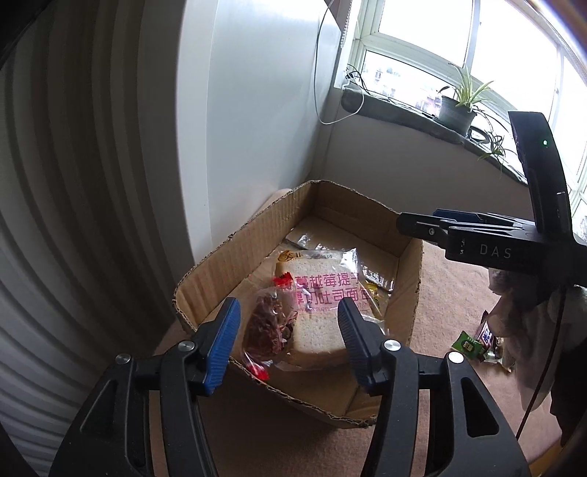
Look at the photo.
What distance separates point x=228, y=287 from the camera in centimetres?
21.4

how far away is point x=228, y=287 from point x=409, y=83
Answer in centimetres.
154.3

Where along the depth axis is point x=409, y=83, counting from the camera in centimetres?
99.4

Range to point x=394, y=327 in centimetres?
18.5

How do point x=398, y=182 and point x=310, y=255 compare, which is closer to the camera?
point x=310, y=255

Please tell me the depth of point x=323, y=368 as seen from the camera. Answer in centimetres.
16.2

